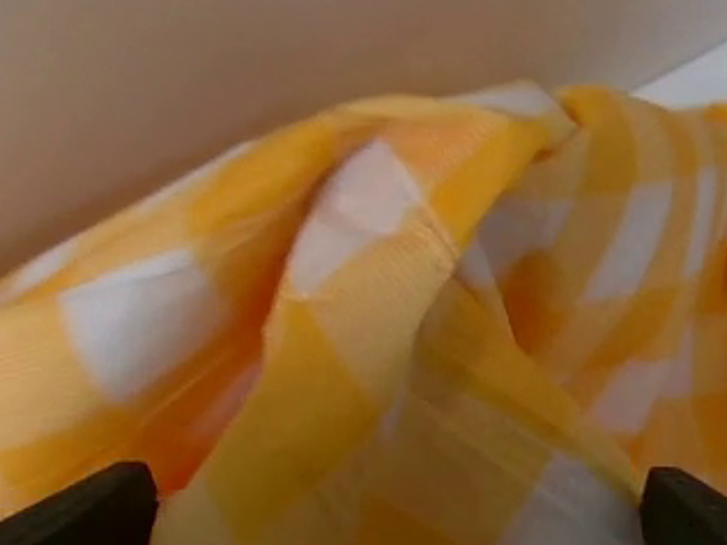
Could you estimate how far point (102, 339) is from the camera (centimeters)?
14.8 cm
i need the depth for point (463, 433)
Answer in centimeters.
13.7 cm
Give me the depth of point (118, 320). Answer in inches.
5.8 in
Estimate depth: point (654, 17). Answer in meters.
0.307 m
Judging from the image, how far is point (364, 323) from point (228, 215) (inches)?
1.2 in
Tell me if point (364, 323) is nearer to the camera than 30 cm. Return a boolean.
True
